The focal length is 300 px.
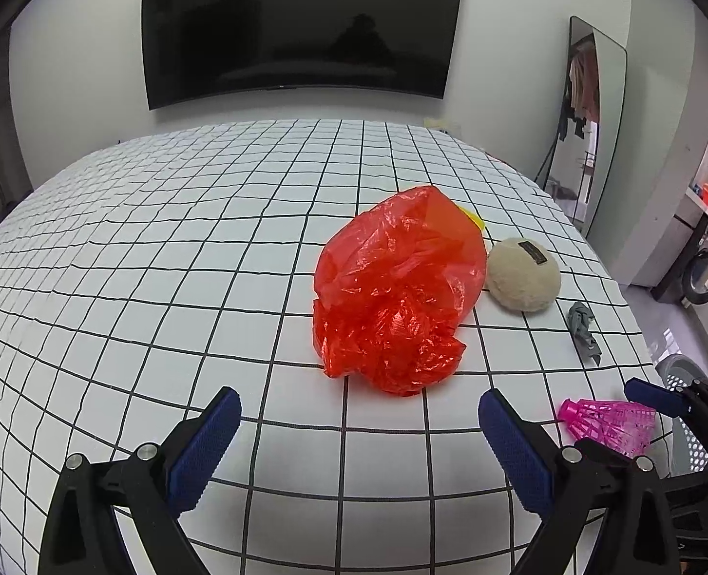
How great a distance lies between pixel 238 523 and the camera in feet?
0.34

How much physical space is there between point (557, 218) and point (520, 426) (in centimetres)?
38.9

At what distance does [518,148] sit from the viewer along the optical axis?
1.26 metres

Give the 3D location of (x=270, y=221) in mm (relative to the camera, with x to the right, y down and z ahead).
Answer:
(-81, -64, 277)

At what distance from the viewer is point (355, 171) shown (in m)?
0.37

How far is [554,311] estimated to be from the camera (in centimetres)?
22.0

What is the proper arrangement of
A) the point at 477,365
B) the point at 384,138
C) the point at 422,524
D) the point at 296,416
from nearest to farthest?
the point at 422,524 → the point at 296,416 → the point at 477,365 → the point at 384,138

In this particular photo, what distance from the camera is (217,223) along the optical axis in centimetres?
27.5

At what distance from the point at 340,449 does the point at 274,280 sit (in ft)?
0.44

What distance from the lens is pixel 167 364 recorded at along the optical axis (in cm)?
16.4

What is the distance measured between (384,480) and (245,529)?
0.251 ft

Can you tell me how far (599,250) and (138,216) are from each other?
1974 mm

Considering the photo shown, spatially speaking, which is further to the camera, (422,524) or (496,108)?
(496,108)

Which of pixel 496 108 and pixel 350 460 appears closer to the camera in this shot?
pixel 350 460

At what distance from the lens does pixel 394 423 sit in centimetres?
15.1

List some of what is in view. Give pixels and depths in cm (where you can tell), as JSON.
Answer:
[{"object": "dark screen", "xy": [301, 33]}, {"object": "crumpled red plastic bag", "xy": [394, 292], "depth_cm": 14.0}, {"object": "beige fuzzy pouch", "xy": [523, 275], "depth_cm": 19.5}]

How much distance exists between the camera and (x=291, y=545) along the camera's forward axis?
0.10 m

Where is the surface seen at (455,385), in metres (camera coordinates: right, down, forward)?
(0.063, 0.060, 0.170)
